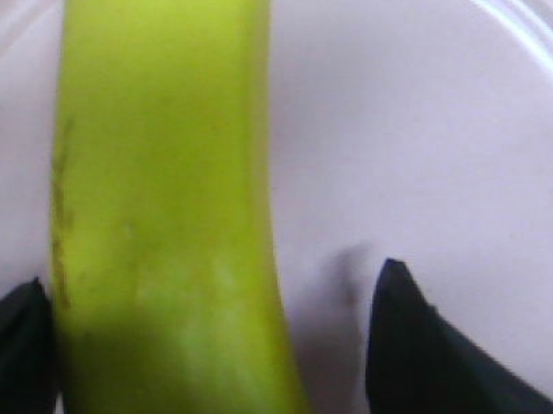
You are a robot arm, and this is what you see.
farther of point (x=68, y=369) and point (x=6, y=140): point (x=6, y=140)
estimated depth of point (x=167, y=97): 10.7 cm
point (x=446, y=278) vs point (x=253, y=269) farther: point (x=446, y=278)
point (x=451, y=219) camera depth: 15.2 cm
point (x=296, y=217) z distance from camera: 14.6 cm
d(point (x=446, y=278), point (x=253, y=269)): 6.2 cm
